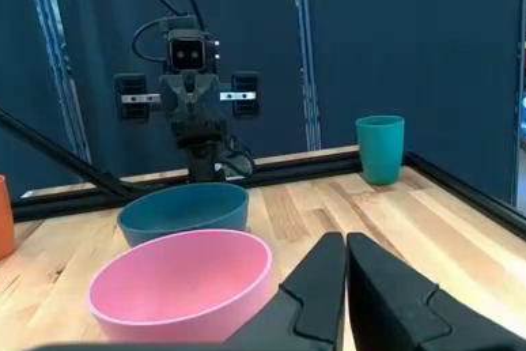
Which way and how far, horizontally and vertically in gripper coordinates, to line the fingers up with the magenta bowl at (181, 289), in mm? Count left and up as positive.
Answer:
(124, -177)
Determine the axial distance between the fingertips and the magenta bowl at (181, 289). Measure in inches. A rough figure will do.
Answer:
10
